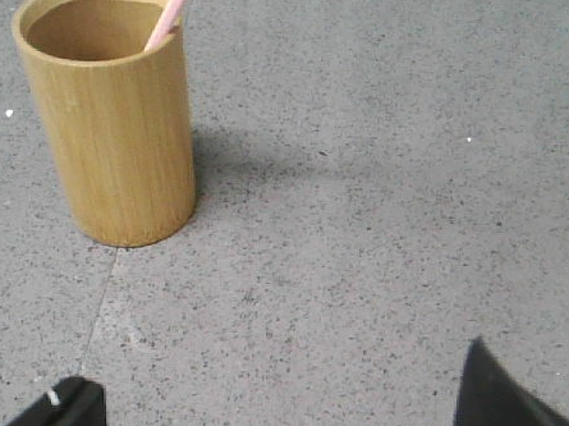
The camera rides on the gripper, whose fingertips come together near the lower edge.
Please report the distance between the fingertips and the bamboo cylinder at (111, 101). No need to be exact. Roughly 227 mm.
How far in front of the tool tip does the thin pale pink chopstick at (171, 9) sit along the gripper's axis, ignoring sideways offset? No need to be exact. Roughly 219 mm.
How far left or right of the fingertips is the thin pale pink chopstick at (171, 9)? No need to be exact. 49 mm left.
